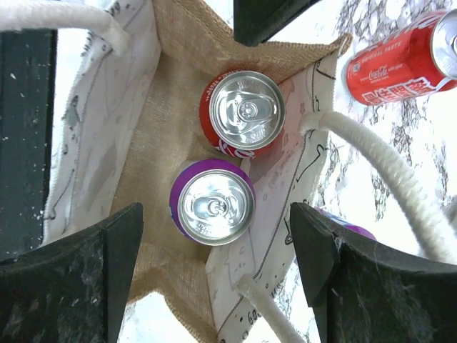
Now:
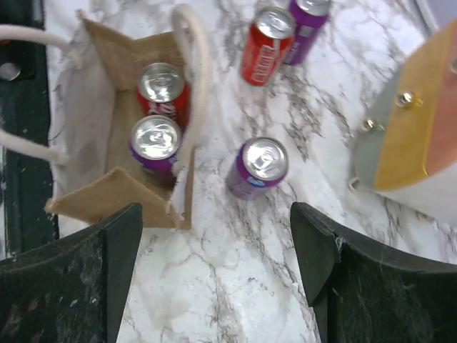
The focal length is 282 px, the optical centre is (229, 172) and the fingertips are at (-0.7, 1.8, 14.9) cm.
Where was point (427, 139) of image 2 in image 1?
out of view
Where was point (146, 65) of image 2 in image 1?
[233, 71]
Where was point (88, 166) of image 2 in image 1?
[100, 184]
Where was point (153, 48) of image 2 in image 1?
[258, 53]
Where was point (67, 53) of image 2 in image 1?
[103, 34]
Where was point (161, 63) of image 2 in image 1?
[256, 74]
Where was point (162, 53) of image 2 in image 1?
[264, 60]
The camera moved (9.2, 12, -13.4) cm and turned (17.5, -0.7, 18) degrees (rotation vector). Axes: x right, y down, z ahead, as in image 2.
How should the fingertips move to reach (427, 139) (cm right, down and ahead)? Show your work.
Match in image 1: out of view, so can't triangulate
Depth ≈ 29.5 cm
Right of the camera ≈ 21.0 cm
Down from the camera ≈ -3.5 cm
Offset = (right, down, depth) - fingertips = (21.0, -3.5, 29.5) - (-0.7, 1.8, 14.9) = (21.7, -5.3, 14.6) cm
Would closing now pinch that exact spot? no
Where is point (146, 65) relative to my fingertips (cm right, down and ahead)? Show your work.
Match in image 1: (233, 71)
Lens distortion: small
Without the rotation = (233, 71) rotated by (-17.5, 0.7, -18) degrees = (219, 163)
Shift in y = 163 - 65 = 98 px
Pixels from centre = 163 - 172 = -9 px
Depth = (focal length × move down - pixels from centre × move ahead) / shift = (282 × 12 - (-9) × (-13.4)) / 98 = (3384 - 120.6) / 98 = 3263.4 / 98 = 33.3 cm
Right of the camera ≈ -9.9 cm
Down from the camera ≈ -12.8 cm
Offset = (right, down, depth) - fingertips = (-9.9, -12.8, 33.3) - (-0.7, 1.8, 14.9) = (-9.2, -14.6, 18.4) cm
Would closing now pinch that exact spot? no
